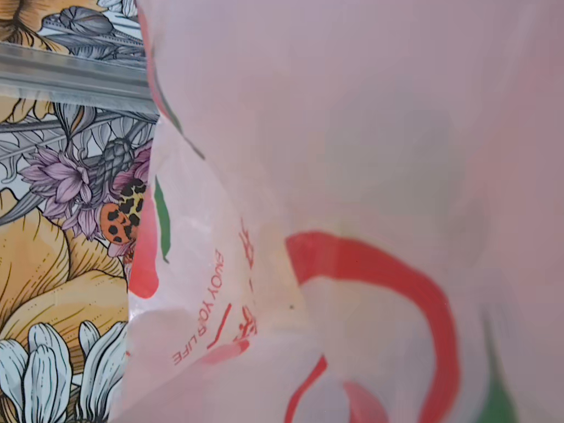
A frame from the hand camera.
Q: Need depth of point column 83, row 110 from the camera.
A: 52.6cm
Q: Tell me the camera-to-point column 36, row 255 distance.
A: 47.2cm
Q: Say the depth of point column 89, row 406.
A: 47.6cm
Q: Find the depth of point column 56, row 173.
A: 49.6cm
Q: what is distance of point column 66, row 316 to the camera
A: 47.8cm
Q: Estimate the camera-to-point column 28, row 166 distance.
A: 48.2cm
